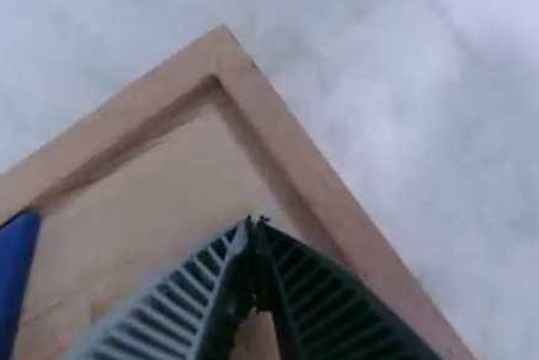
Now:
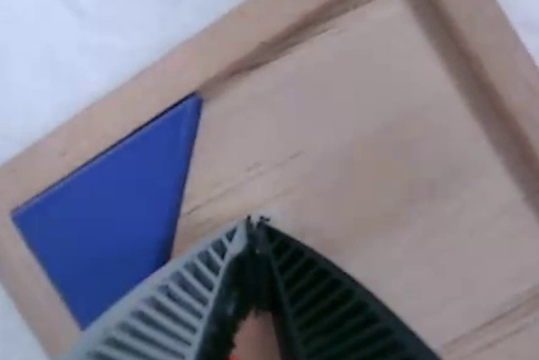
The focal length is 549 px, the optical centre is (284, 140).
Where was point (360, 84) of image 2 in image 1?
[186, 191]
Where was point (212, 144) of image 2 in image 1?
[50, 256]
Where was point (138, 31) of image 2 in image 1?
out of view
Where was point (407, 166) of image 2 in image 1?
hidden
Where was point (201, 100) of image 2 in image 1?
[39, 216]
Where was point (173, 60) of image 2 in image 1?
[9, 180]
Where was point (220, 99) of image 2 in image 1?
[58, 213]
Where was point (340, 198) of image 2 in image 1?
hidden
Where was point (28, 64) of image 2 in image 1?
out of view
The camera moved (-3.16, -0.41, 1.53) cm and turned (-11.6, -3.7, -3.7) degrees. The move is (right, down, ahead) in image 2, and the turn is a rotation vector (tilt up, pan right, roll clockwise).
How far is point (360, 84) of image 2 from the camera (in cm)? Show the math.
In image 1: (186, 191)
Lens distortion: small
Without the rotation = (186, 191) rotated by (11.6, 3.7, 3.7) degrees = (223, 74)
Disparity in x = 223 - 360 = -137 px
Pixels from centre = 223 - 284 = -61 px
Depth = (focal length * move right - pixels from centre * move ahead) / disparity = (549 * (-3.16) - (-61) * 1.53) / (-137) = (-1734.84 - (-93.33)) / (-137) = -1641.51 / (-137) = 12.0 cm
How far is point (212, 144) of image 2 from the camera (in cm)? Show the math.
In image 1: (50, 256)
Lens distortion: small
Without the rotation = (50, 256) rotated by (11.6, 3.7, 3.7) degrees = (92, 128)
Disparity in x = 92 - 212 = -120 px
Pixels from centre = 92 - 284 = -192 px
Depth = (focal length * move right - pixels from centre * move ahead) / disparity = (549 * (-3.16) - (-192) * 1.53) / (-120) = (-1734.84 - (-293.76)) / (-120) = -1441.08 / (-120) = 12.0 cm
